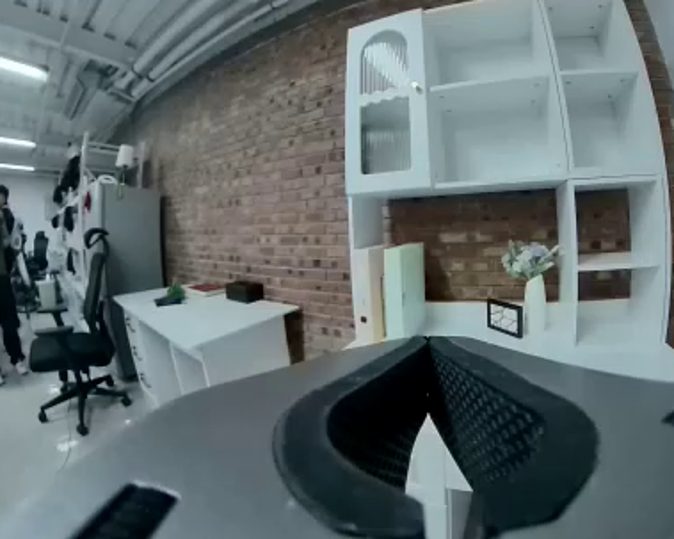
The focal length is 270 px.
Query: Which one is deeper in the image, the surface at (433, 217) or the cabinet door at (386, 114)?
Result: In this photo, of the cabinet door at (386, 114) and the surface at (433, 217), the more distant one is the surface at (433, 217).
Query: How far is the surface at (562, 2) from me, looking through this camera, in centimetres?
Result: The surface at (562, 2) sits 37.1 cm from the camera.
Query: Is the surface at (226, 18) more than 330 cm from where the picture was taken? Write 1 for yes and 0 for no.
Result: 0
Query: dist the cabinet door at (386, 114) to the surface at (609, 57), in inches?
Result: Straight-line distance, the cabinet door at (386, 114) to the surface at (609, 57): 33.9 in.
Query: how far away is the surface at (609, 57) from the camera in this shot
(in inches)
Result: The z-distance from the camera to the surface at (609, 57) is 16.4 in.
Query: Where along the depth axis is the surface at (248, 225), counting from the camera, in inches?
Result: Seen from the camera, the surface at (248, 225) lies at a depth of 65.9 in.
